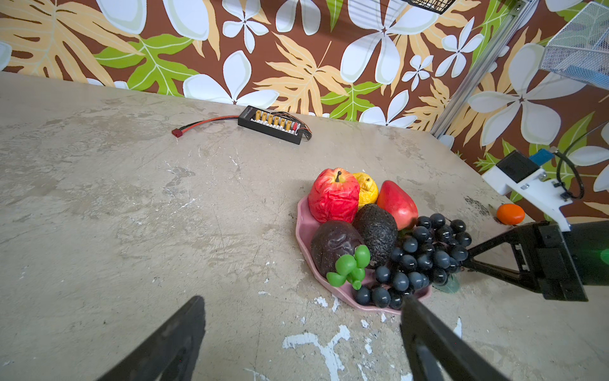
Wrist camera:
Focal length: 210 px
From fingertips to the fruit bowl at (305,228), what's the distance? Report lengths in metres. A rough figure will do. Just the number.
0.19
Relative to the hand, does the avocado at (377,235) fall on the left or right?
right
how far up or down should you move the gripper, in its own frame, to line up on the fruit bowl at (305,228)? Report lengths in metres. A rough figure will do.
0.09 down
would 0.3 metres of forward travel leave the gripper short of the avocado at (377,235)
No.
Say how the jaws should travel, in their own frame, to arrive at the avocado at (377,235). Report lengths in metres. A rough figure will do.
0.09 right, then 0.07 down, then 0.14 forward
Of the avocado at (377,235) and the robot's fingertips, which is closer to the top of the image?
The avocado at (377,235).
